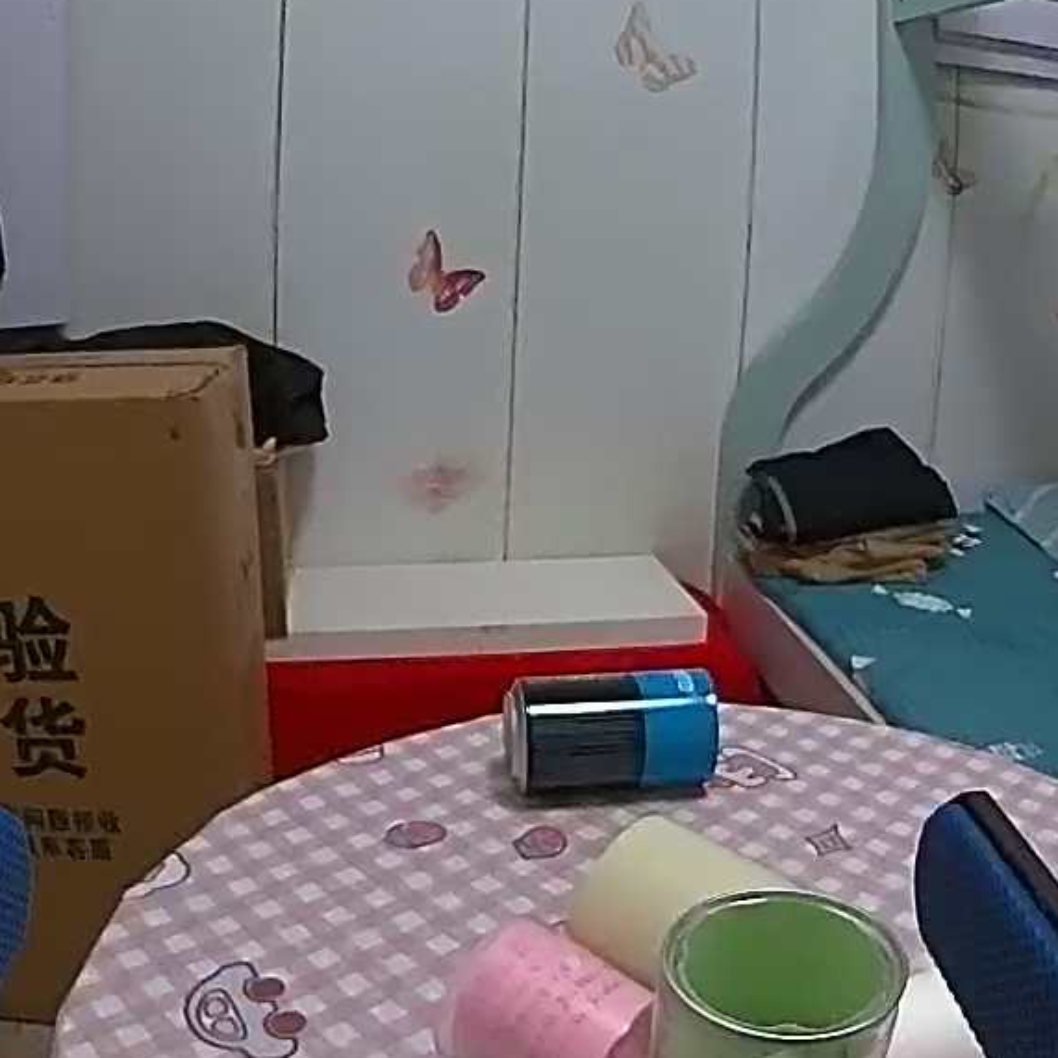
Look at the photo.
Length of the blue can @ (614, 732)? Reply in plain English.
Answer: 0.119 meters.
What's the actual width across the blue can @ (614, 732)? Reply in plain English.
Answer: My estimate is 0.072 meters.
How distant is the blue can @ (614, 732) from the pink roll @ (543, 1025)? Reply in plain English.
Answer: ~0.239 meters
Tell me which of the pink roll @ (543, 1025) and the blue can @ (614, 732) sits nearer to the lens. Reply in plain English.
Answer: The pink roll is nearer.
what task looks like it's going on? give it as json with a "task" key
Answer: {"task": "handling or sorting cylindrical items on a table"}
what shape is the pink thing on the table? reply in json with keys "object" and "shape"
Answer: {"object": "pink thing on the table", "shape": "cylinder"}
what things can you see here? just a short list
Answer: cardboard box, round table, cans, pink and pale yellow rolls, butterfly decorations, bed, folded clothes
